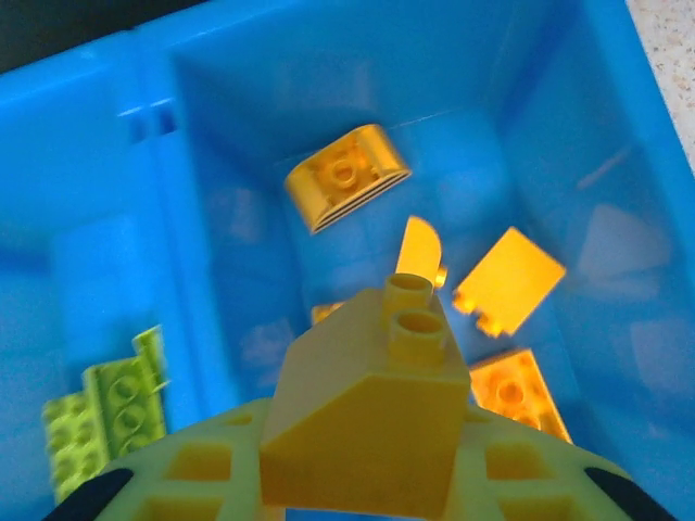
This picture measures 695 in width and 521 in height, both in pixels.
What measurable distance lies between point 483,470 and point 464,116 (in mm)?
211

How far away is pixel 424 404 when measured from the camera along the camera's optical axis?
0.214ft

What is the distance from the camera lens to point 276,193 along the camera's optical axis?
23.7 centimetres

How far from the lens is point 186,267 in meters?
0.134

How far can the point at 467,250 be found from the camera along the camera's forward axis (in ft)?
0.748

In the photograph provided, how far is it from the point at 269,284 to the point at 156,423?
11.3 cm

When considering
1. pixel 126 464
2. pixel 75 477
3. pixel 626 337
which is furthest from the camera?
pixel 75 477

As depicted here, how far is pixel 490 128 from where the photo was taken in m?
0.233

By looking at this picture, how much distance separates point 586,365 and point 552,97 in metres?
0.121

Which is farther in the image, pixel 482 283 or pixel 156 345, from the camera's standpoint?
pixel 156 345

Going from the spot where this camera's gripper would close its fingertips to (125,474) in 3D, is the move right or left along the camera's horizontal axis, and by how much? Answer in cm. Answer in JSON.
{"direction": "left", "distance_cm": 3.4}

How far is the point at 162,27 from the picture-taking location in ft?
0.476

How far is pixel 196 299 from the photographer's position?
132mm

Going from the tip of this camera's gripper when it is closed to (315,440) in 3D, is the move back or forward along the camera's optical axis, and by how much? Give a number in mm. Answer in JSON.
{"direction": "back", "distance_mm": 25}

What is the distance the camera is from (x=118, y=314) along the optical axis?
252mm

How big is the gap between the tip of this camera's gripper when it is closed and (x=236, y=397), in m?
0.048

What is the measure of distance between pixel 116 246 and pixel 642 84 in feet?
0.875

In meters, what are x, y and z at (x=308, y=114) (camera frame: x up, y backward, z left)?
(0.073, -0.205, 0.019)

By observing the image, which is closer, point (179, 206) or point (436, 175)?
point (179, 206)

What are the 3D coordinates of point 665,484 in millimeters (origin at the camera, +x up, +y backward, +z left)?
(-83, -158, -119)

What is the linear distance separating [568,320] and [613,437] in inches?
2.16

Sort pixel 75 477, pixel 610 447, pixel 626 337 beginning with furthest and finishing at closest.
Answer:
1. pixel 75 477
2. pixel 610 447
3. pixel 626 337

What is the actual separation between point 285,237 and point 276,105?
7.0 centimetres

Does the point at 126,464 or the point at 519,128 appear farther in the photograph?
the point at 519,128

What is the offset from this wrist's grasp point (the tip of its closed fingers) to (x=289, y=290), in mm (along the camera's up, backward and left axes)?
(22, -118, 31)

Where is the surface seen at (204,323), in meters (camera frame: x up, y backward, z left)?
(-0.018, -0.130, 0.044)

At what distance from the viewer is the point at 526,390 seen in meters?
0.195
